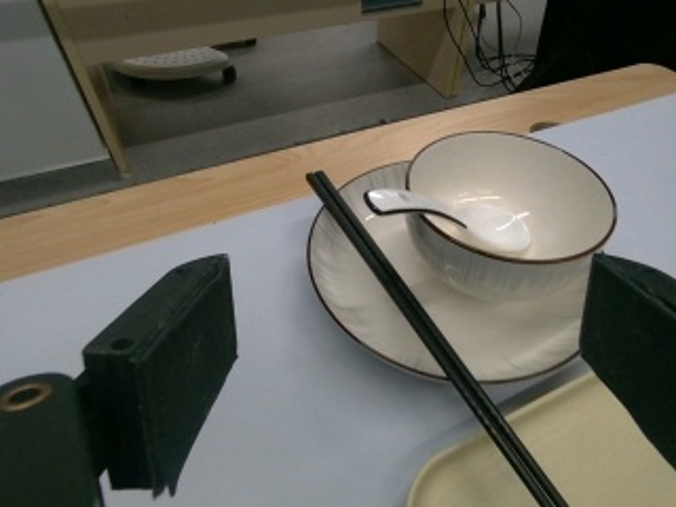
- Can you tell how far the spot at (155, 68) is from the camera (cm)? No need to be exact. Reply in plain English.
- The camera is 158cm from the spot at (155, 68).
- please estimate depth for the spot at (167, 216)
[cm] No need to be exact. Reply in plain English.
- It's 38cm away.
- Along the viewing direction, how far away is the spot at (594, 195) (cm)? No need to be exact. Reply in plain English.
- Maybe 26cm.
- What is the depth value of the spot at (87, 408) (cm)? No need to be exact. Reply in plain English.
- It's about 7cm away.
